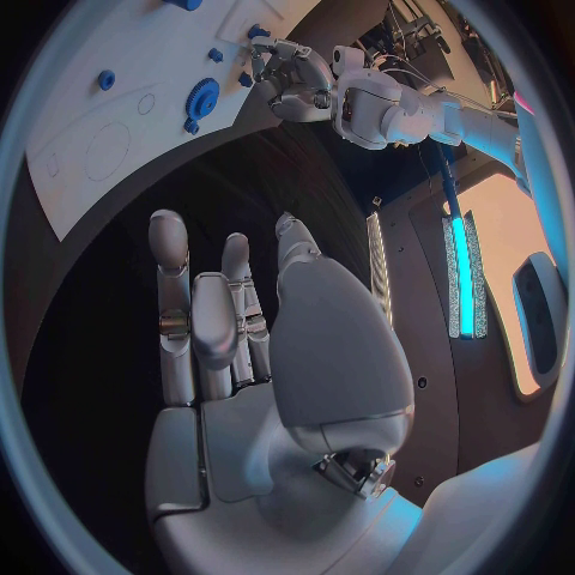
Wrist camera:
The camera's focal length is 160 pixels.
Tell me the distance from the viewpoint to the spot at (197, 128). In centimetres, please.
19.7
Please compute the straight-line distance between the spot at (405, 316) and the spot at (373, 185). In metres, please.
1.943
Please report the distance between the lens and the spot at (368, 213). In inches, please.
97.7
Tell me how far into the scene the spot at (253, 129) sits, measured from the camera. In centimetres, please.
48.3
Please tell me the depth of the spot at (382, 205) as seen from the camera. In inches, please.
93.0
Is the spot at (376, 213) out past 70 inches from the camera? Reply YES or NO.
YES.
